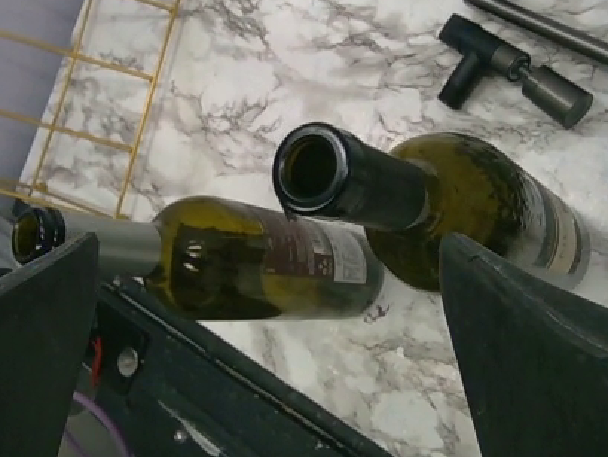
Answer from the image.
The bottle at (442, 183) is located 107 millimeters from the end effector's fingertips.
